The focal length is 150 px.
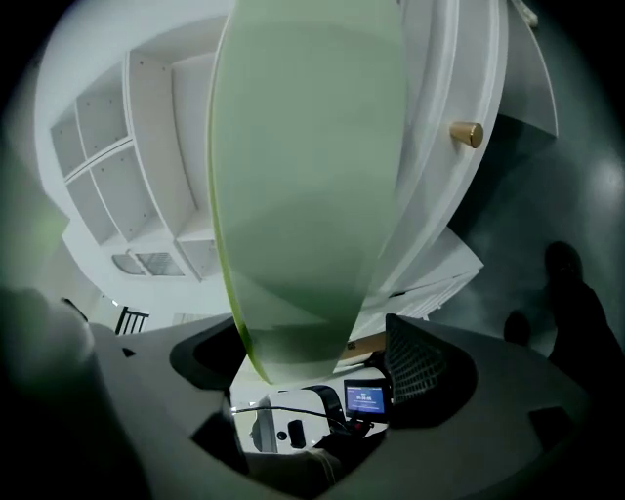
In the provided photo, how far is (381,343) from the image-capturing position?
655 millimetres

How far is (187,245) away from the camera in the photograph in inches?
21.14

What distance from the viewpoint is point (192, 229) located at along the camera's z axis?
51.9 centimetres

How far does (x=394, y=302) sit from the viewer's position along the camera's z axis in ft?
1.061

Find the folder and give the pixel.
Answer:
[303,176]

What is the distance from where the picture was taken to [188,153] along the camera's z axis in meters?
0.458

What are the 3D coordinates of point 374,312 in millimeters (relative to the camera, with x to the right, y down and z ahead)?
(153, 169, 352)

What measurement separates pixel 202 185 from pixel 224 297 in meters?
0.554

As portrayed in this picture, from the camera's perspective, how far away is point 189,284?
2.137 feet

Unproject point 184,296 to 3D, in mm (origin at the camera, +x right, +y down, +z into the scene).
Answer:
(-706, 263, 629)

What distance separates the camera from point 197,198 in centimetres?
60.6

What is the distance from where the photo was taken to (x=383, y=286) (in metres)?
0.255

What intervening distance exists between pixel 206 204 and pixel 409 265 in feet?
2.790

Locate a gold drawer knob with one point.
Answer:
(470, 134)

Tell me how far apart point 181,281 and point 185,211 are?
38.9 centimetres

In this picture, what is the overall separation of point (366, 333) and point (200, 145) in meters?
1.059
